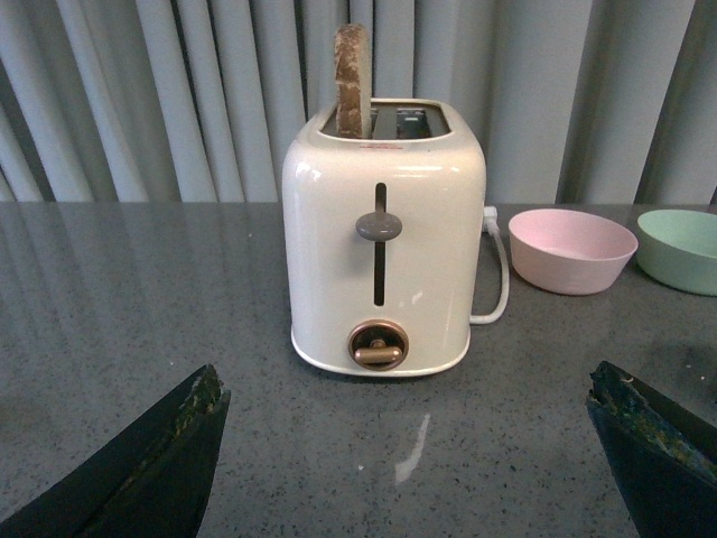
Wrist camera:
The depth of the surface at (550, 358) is 34.0 cm.
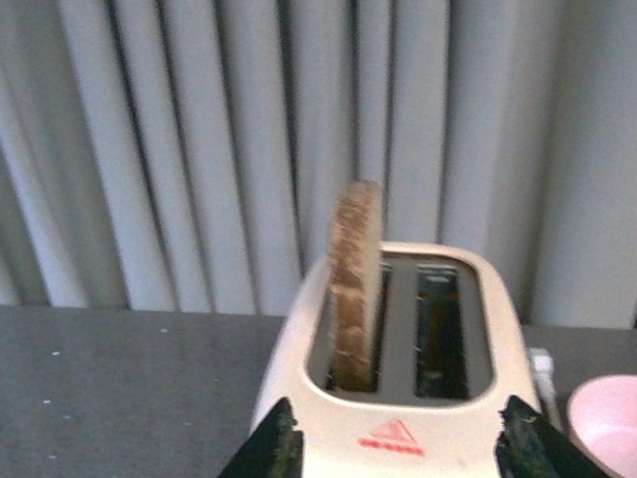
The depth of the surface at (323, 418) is 22.9 cm.
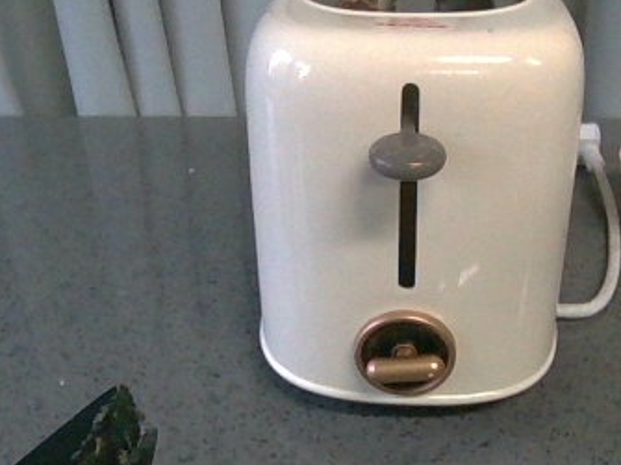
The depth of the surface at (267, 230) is 28.4 cm.
